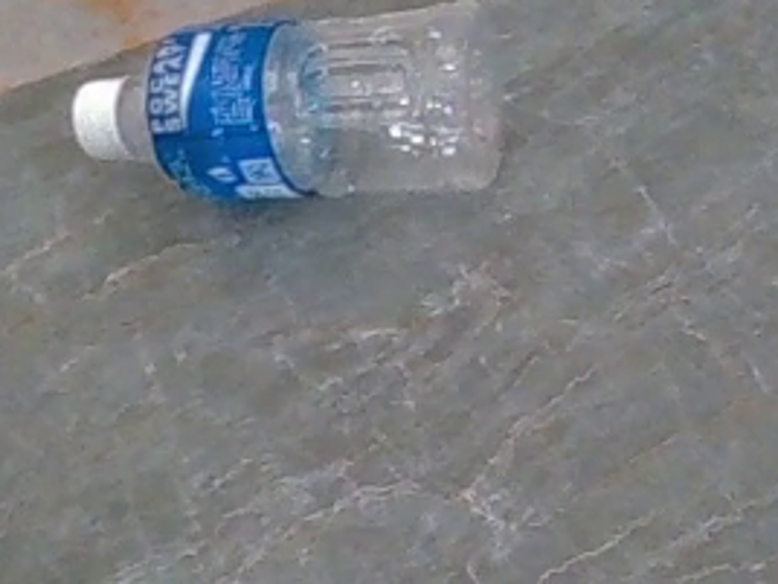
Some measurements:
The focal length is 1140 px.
how big is the blue-labelled bottle lengthwise
Use inches. -> 6.4
From this photo, how wide is the blue-labelled bottle (inches)? -> 2.3
Estimate the camera's range to the blue-labelled bottle. Use inches. -> 15.3
